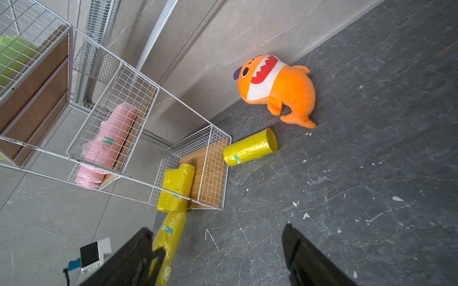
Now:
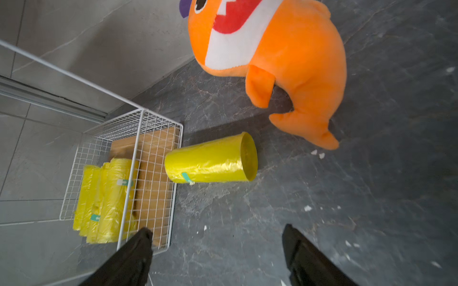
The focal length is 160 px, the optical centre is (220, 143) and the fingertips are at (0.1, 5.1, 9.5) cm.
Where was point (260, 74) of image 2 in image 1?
[274, 99]
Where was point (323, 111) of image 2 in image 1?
[305, 109]
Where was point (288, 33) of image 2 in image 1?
[285, 80]
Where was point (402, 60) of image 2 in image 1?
[343, 85]
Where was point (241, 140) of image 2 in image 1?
[266, 130]
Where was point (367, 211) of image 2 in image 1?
[332, 153]
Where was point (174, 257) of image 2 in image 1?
[227, 214]
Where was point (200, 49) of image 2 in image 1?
[244, 92]
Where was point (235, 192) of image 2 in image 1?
[265, 164]
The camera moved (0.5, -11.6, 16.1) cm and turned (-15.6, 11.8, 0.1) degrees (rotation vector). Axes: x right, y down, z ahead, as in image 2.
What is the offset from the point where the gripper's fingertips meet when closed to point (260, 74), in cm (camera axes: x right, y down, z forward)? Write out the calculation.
Match in image 1: (274, 99)
Lens distortion: small, but non-square pixels can throw off triangulation
Estimated depth ≈ 17.4 cm
Right of the camera ≈ 4.3 cm
Down from the camera ≈ -7.0 cm
Offset = (right, down, depth) − fingertips = (4.3, -7.0, 17.4) − (0.1, 5.1, 9.5) = (4.2, -12.1, 7.9) cm
Is that point where the fingertips would close? no
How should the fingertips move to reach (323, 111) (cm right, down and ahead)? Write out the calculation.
Match in image 1: (305, 109)
Lens distortion: small
With the camera's turn undone = (305, 109) rotated by (15.6, -11.8, -0.1) degrees = (272, 64)
Disparity in x = 272 − 323 = -51 px
Pixels from centre = 272 − 220 = 52 px
Depth = (focal length × move right − pixels from centre × move ahead) ÷ disparity = (160 × 0.5 − 52 × 16.1) ÷ (-51) = (80 − 837.2) ÷ (-51) = -757.2 ÷ (-51) = 14.8 cm
Right of the camera ≈ 9.5 cm
Down from the camera ≈ -2.8 cm
Offset = (right, down, depth) − fingertips = (9.5, -2.8, 14.8) − (0.1, 5.1, 9.5) = (9.4, -7.9, 5.3) cm
Is that point where the fingertips would close? no
